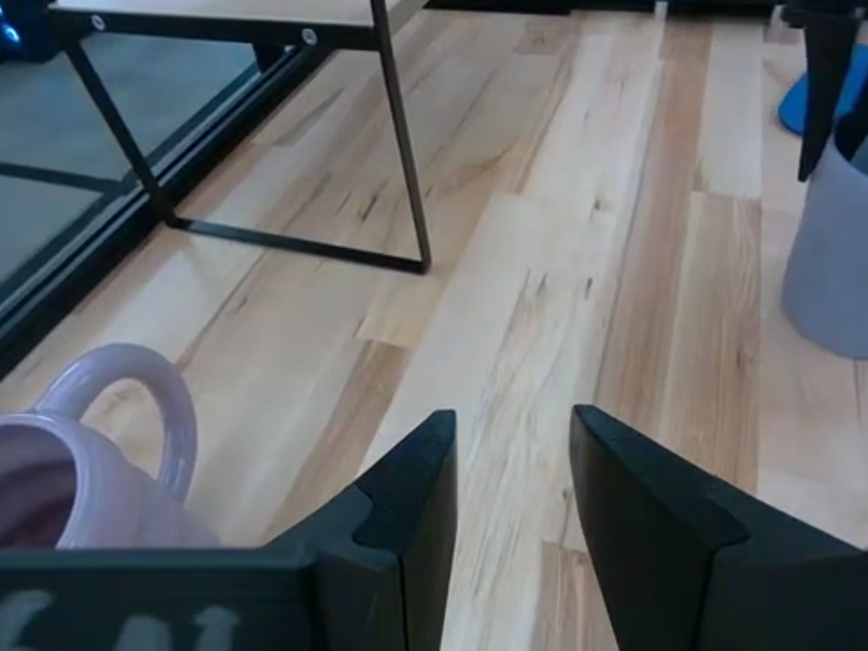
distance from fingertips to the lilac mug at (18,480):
7 inches
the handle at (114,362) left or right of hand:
left
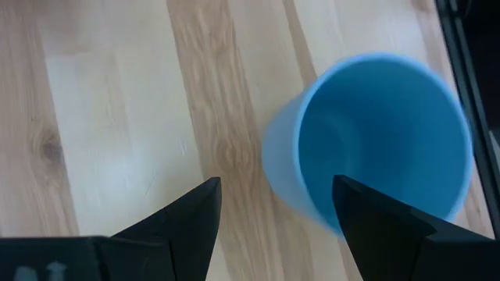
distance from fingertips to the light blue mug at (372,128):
4 inches
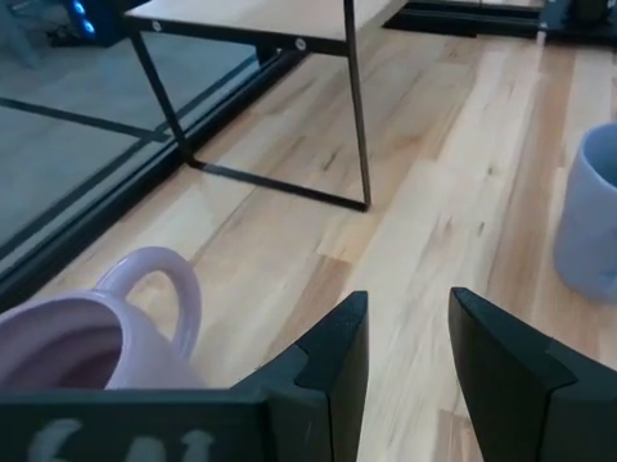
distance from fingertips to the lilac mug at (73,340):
7 inches
